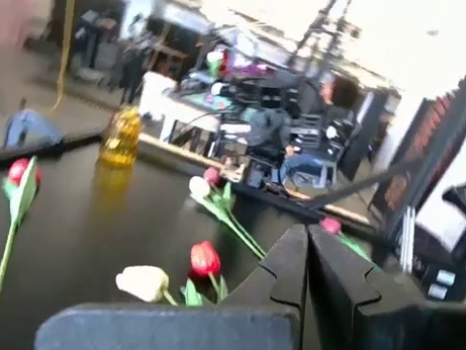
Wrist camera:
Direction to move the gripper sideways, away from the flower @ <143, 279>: right.
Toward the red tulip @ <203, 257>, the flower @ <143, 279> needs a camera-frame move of 4.6 centimeters right, 0.7 centimeters up and 7.2 centimeters forward.
